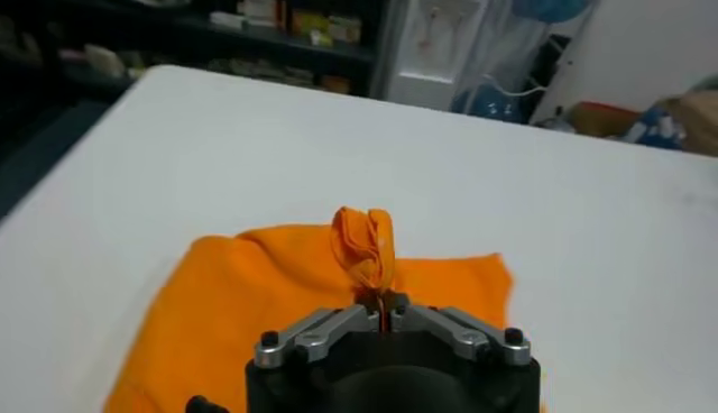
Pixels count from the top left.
Prompt: What is the depth value of the surface at (288, 113) (mm)? A rough figure will do.
Response: 538 mm

Prompt: Depth-wise, the surface at (165, 148) or the surface at (9, 267): which comes first?
Response: the surface at (9, 267)

Prompt: Depth of the surface at (357, 38) from the viewer (mm)? A rough figure will do.
Response: 1657 mm

Prompt: Pick the farther one: the surface at (119, 345) or the surface at (135, 219).
Response: the surface at (135, 219)

Prompt: Roughly how far is the surface at (135, 219) from the surface at (288, 113) in the actual scene (mm)? A rough figure will do.
Response: 262 mm

Prompt: Does the surface at (336, 23) lie beyond 700 mm of the camera?
Response: yes

Prompt: Please give distance of the surface at (357, 38) from the surface at (119, 345). (Unit: mm) A rough figure will do.
Response: 1648 mm

